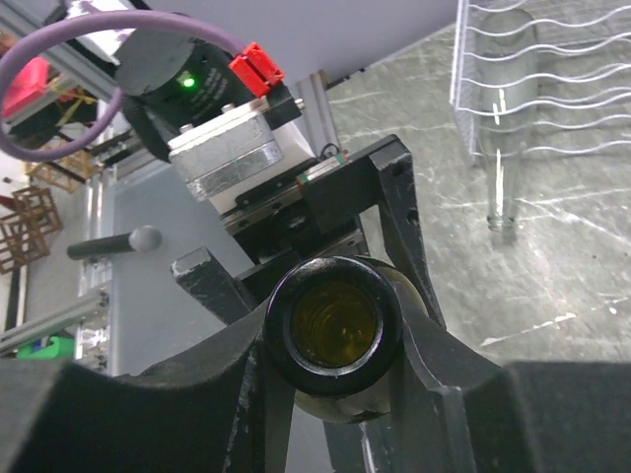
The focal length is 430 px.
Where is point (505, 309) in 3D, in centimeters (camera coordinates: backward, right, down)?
(-50.2, 23.2, 9.0)

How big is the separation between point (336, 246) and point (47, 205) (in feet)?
8.85

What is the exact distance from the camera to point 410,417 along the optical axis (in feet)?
0.25

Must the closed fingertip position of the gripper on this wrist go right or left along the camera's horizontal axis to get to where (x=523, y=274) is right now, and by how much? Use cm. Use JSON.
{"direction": "right", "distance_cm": 24.8}

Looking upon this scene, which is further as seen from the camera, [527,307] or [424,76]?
[424,76]

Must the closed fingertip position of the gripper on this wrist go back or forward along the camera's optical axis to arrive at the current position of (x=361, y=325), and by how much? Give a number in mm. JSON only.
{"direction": "back", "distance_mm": 41}

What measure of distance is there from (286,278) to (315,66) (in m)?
0.76

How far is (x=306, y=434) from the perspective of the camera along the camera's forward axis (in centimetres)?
56.4

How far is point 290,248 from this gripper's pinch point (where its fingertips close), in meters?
0.12

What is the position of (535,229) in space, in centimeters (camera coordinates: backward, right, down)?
(-51.8, 28.1, -0.9)

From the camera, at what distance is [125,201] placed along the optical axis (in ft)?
3.04

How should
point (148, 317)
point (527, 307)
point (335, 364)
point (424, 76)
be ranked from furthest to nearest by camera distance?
point (148, 317) > point (424, 76) > point (527, 307) > point (335, 364)

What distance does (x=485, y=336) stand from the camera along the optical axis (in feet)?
1.65

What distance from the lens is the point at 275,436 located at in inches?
4.10

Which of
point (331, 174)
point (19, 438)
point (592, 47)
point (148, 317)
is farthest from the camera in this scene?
point (148, 317)

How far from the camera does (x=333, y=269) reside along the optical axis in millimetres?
107

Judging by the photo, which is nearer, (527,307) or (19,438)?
(19,438)

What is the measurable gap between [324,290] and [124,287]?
0.81 m

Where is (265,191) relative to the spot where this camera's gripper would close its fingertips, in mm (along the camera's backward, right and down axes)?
(-91, -37, -43)

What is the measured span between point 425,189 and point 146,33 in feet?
1.46

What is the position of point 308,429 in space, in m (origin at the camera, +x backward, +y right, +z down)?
(-0.564, -0.009, 0.253)

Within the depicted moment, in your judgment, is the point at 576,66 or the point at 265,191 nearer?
the point at 265,191

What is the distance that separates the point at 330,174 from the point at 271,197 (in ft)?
0.12

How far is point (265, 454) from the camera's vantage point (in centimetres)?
9.4

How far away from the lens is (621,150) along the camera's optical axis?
1.642 feet

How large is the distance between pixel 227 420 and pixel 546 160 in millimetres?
587

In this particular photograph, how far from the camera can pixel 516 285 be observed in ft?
1.66
